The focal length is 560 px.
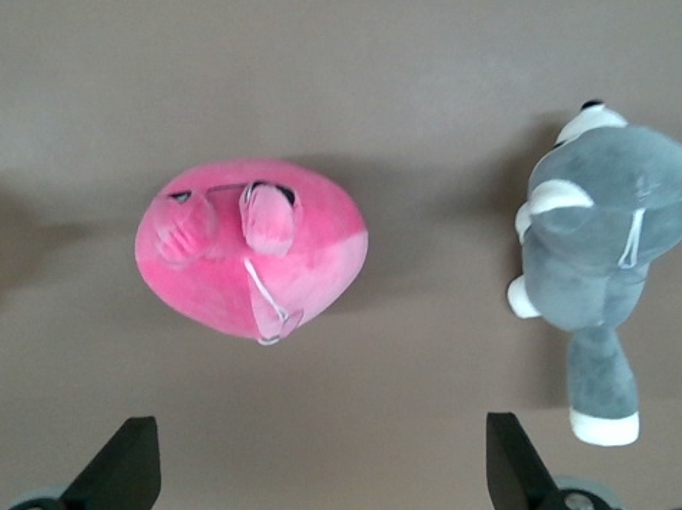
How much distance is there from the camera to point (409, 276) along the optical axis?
54.2 cm

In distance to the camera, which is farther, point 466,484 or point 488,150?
point 466,484

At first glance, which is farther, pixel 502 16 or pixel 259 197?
pixel 502 16

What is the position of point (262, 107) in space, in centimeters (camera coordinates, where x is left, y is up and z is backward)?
(7.3, 13.9, -51.6)

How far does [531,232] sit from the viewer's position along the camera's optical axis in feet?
1.535

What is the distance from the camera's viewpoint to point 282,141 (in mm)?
522

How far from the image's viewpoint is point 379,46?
495mm

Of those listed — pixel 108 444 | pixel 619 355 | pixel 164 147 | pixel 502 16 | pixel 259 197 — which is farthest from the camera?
pixel 164 147

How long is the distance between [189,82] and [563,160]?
342 millimetres

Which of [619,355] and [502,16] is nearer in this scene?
[619,355]

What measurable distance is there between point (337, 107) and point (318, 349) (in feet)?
0.787

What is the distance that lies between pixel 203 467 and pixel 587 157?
491 millimetres

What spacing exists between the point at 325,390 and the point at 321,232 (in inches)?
8.73

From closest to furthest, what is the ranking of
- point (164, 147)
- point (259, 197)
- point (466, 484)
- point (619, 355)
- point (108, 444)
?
point (108, 444), point (259, 197), point (619, 355), point (164, 147), point (466, 484)

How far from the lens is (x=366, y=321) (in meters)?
0.556

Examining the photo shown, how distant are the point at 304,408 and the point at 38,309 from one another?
0.291 metres

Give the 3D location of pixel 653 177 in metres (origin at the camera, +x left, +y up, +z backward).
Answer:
(-0.202, 0.050, -0.349)

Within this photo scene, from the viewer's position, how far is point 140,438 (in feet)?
0.484

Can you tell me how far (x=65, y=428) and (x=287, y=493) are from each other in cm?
24.6

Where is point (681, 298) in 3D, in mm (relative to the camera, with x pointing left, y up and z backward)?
(-326, -41, -522)

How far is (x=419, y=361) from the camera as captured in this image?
0.561 metres

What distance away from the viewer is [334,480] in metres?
0.598

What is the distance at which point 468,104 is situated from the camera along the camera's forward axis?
1.640 ft
